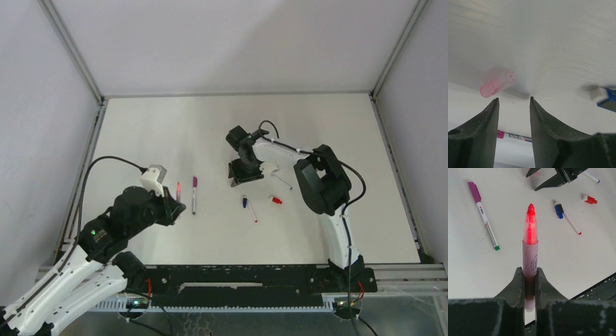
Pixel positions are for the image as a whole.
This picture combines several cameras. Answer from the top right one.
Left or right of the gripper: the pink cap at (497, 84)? left
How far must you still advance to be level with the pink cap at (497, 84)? roughly 5 millimeters
